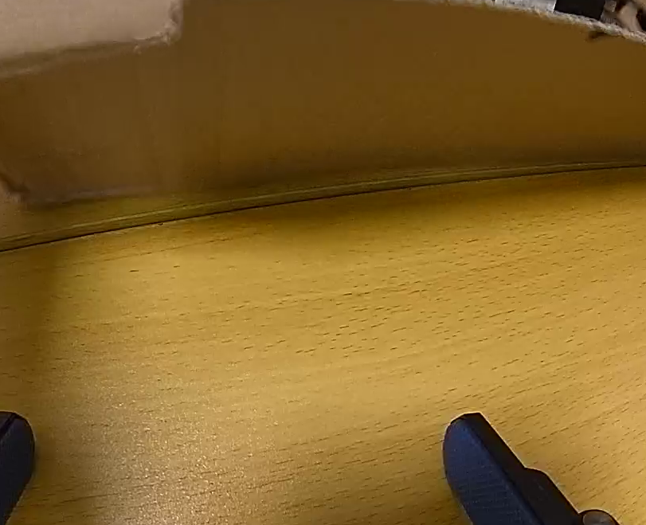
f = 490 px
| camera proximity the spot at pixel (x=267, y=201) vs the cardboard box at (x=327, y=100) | the cardboard box at (x=327, y=100) |
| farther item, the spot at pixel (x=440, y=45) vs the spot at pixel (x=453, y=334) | the spot at pixel (x=453, y=334) |
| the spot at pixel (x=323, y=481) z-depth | 102 mm |
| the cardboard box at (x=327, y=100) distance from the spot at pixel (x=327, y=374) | 65 mm |
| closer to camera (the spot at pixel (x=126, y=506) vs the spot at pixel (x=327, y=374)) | the spot at pixel (x=126, y=506) |
